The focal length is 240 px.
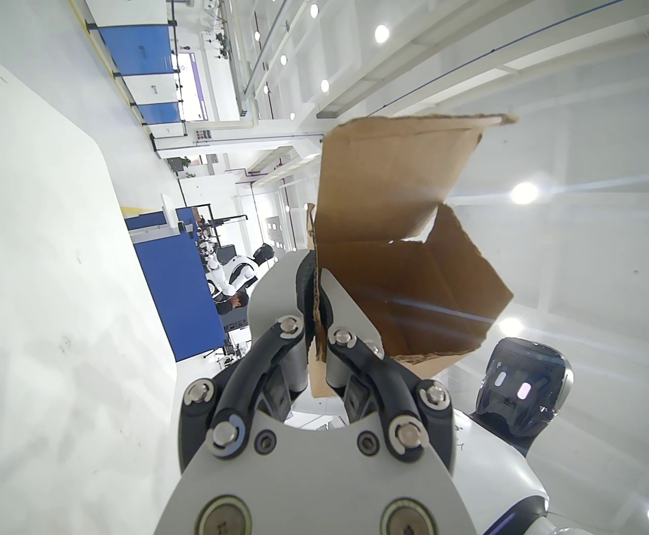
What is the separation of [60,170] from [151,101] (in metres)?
5.780

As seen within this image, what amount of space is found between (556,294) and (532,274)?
1.373 ft

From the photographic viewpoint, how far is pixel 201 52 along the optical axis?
5389mm

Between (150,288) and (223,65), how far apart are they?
712.5cm

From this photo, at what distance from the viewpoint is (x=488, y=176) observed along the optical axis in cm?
374.3

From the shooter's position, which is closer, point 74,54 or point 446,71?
point 74,54

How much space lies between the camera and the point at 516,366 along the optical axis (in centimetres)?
53.0

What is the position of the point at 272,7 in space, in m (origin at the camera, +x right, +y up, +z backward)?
(-0.904, 5.505, -4.662)

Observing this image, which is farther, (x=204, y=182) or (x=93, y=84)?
(x=204, y=182)

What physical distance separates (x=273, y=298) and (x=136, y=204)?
13.646ft

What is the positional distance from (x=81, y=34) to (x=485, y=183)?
571.8 cm

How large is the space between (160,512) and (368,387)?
45.9 cm

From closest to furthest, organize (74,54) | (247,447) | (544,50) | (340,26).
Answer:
1. (247,447)
2. (74,54)
3. (544,50)
4. (340,26)

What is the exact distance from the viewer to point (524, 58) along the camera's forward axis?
254.3 cm

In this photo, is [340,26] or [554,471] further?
[340,26]

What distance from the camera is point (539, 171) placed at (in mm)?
3146

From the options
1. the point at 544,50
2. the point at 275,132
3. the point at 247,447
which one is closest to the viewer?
the point at 247,447

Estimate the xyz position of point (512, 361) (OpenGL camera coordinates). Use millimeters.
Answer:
(455, -204, -539)

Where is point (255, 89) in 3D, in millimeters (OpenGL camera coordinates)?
(-1563, 4799, -6180)

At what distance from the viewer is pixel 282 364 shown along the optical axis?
0.085 metres

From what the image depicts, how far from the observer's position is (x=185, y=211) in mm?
2575

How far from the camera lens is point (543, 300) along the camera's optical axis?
137.63 inches

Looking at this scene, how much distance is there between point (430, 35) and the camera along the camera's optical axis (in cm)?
319.3
